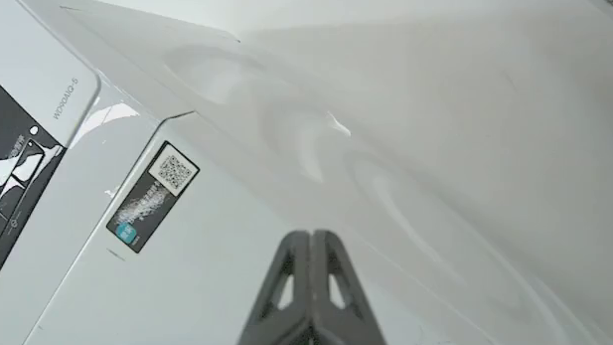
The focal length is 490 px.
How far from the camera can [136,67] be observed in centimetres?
31.3

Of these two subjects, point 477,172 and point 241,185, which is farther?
point 477,172

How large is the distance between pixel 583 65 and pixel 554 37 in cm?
5.7

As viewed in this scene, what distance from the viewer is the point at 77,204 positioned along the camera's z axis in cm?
28.0

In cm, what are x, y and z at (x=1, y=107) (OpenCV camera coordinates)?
(-18.2, -3.9, 29.1)

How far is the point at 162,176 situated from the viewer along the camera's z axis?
0.27 meters

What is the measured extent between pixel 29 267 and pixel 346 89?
21.61 inches

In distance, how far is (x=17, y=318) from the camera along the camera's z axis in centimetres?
30.5

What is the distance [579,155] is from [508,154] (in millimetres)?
101

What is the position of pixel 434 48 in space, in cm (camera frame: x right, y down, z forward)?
(18.6, -18.0, 72.8)

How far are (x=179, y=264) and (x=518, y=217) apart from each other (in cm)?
61.9

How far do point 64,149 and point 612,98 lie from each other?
2.346ft

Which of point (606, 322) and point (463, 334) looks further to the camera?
point (606, 322)

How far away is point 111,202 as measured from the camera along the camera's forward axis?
0.902ft

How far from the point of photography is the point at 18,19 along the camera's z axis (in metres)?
0.29

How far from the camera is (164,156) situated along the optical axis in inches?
10.35

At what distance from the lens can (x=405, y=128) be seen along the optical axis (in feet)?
2.47

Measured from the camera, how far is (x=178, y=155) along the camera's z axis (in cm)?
26.2

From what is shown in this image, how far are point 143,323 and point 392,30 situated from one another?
1.913ft

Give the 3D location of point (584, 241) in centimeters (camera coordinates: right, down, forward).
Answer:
(42.7, 10.5, 73.9)

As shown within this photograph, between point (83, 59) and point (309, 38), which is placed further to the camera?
point (309, 38)
